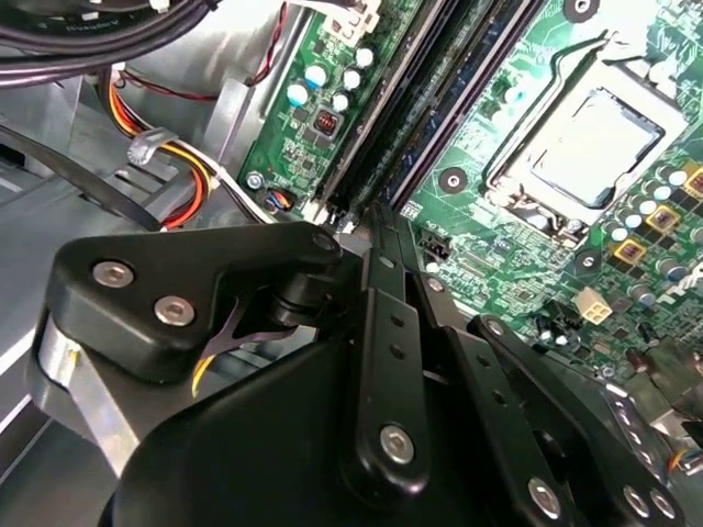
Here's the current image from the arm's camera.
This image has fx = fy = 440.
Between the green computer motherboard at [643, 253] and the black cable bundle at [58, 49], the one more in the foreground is the black cable bundle.
